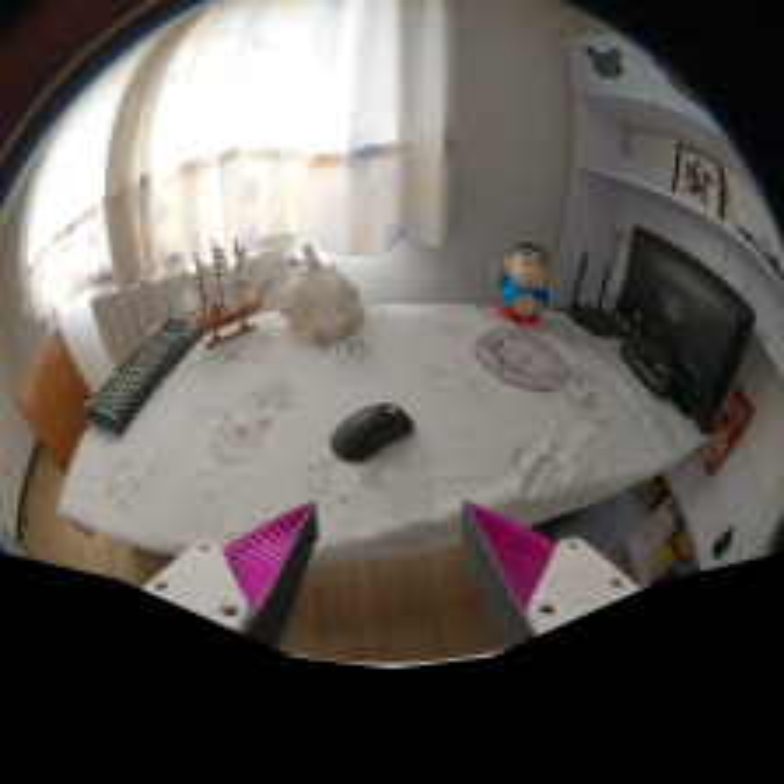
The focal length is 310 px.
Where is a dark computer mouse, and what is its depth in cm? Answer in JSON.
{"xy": [369, 432], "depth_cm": 42.0}
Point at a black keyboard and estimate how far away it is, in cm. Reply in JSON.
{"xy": [145, 369], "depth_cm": 46.5}
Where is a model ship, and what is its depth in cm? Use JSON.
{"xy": [229, 288], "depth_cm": 56.1}
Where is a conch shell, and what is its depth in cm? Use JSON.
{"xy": [323, 306], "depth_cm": 59.2}
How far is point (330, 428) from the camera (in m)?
0.451
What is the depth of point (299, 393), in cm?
50.5
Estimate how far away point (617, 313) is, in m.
0.837
